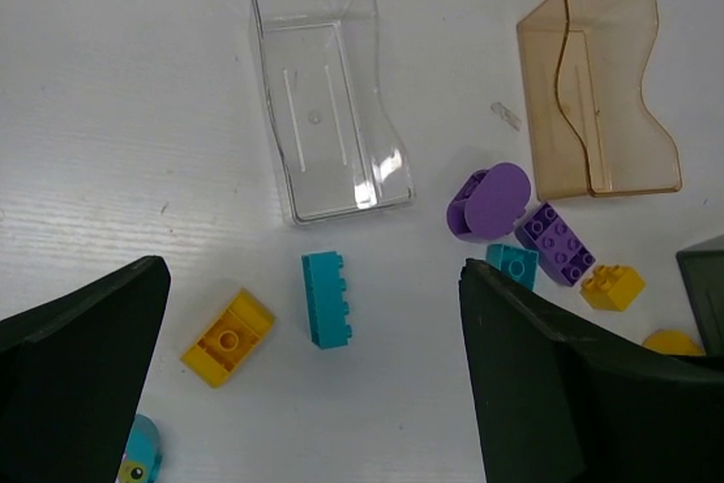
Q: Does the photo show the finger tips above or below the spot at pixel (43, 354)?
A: above
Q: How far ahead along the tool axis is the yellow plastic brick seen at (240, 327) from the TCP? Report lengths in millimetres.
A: 75 millimetres
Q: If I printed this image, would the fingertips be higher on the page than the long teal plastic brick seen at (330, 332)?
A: yes
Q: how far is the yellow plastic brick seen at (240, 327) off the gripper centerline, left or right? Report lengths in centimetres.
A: left by 4.9 centimetres
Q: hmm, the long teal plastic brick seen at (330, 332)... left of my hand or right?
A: right
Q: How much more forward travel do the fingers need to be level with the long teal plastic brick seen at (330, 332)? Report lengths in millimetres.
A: 73 millimetres
